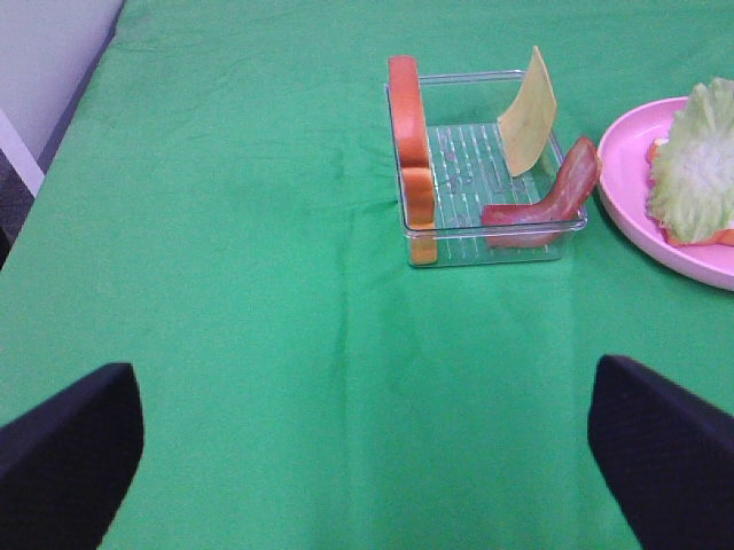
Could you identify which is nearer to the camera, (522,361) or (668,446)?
(668,446)

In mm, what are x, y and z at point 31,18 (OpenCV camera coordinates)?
(-334, -232, 571)

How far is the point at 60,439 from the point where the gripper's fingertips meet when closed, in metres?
0.057

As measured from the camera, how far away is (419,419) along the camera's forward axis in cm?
36.7

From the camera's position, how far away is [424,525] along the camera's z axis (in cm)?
32.7

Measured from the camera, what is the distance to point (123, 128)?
568 millimetres

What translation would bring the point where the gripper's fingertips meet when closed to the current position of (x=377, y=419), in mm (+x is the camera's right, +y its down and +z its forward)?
(9, 79, 247)

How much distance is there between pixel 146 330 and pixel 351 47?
1.302 feet

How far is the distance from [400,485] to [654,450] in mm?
267

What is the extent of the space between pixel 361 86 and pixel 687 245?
343 millimetres

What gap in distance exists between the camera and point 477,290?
1.408ft

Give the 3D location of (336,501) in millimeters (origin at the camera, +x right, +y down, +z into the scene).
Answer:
(-17, 149, 337)

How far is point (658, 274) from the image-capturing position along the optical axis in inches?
17.07

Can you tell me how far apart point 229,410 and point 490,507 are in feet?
0.568

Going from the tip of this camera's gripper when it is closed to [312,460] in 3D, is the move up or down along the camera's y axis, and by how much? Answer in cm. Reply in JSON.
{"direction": "down", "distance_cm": 9.9}

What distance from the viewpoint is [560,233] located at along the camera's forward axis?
415mm

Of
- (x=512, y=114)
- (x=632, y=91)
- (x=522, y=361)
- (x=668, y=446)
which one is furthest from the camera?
(x=632, y=91)

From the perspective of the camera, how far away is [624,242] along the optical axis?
0.454 metres

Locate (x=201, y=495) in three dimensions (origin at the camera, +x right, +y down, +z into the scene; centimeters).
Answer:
(-9.8, 14.7, 34.2)

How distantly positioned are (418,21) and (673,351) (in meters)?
0.469

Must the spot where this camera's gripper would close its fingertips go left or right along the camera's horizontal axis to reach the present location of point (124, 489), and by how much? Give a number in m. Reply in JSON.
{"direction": "left", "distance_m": 0.048}

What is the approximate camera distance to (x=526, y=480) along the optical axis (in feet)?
1.120

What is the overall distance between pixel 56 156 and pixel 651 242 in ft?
1.732

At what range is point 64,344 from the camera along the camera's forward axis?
412 millimetres

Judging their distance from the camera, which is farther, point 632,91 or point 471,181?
point 632,91

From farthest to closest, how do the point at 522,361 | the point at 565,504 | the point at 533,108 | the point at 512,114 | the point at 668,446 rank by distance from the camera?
1. the point at 512,114
2. the point at 533,108
3. the point at 522,361
4. the point at 565,504
5. the point at 668,446

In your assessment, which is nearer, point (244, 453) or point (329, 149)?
point (244, 453)
